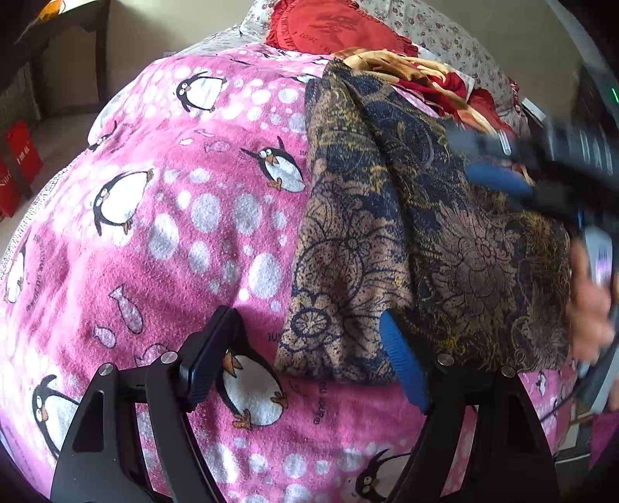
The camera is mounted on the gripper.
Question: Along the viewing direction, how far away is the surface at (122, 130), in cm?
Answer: Roughly 15.5 cm from the viewpoint.

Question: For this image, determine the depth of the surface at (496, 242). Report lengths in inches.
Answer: It's 7.8 in away.

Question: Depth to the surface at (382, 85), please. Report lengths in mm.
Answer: Roughly 183 mm from the viewpoint.

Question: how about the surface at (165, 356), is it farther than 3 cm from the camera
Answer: Yes

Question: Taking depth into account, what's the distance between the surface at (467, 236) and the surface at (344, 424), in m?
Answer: The distance is about 0.181 m.

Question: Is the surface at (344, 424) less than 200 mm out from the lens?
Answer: Yes

